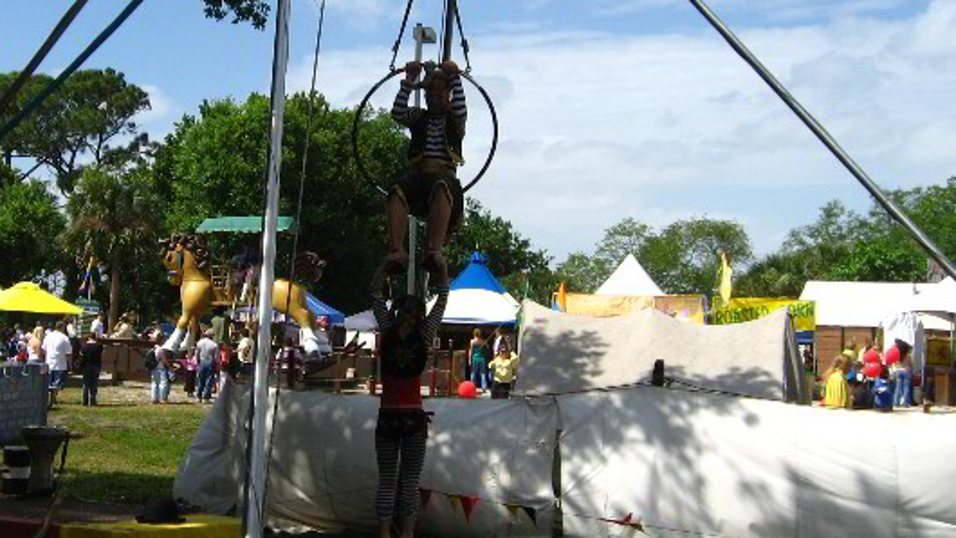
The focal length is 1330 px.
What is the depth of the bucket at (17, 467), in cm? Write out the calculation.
Edge pixels: (15, 444), (15, 495)
Physical size ≈ 30.3 cm
Size in the image = 495 - 444 = 51 px
Distance from the camera = focal length × physical size / size in the image = 1330 × 30.3 / 51 = 790.2 cm
